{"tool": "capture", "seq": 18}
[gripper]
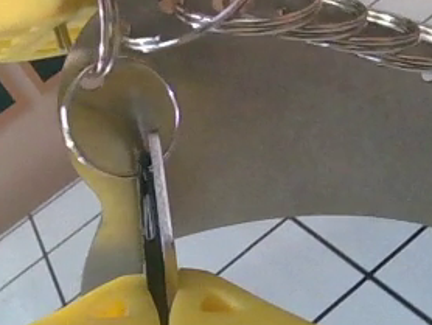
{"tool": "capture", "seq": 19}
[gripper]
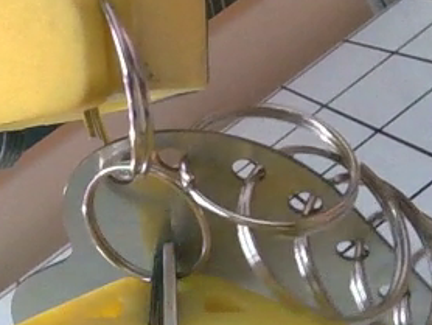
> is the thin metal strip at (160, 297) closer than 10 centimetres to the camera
yes
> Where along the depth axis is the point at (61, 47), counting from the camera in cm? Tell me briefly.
That's 7.4 centimetres.
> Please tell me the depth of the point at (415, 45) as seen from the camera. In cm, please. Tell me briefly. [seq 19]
It's roughly 68.3 centimetres from the lens.
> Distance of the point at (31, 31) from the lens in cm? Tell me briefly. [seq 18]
It's about 9.3 centimetres away.
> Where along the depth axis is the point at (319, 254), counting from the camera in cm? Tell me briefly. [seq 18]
It's roughly 47.8 centimetres from the lens.
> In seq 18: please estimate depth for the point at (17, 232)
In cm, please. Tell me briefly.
Close to 72.7 centimetres.
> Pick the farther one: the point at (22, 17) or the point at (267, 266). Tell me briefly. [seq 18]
The point at (267, 266) is the more distant one.
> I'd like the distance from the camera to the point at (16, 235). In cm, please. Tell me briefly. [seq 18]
The depth is 72.2 centimetres.
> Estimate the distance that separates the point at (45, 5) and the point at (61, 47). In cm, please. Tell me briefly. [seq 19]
Straight line: 0.6 centimetres.
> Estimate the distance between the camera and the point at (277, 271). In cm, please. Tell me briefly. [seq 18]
That's 48.3 centimetres.
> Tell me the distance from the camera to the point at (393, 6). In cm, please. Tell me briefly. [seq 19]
Roughly 78.6 centimetres.
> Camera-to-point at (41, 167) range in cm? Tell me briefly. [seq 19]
Roughly 75.9 centimetres from the viewpoint.
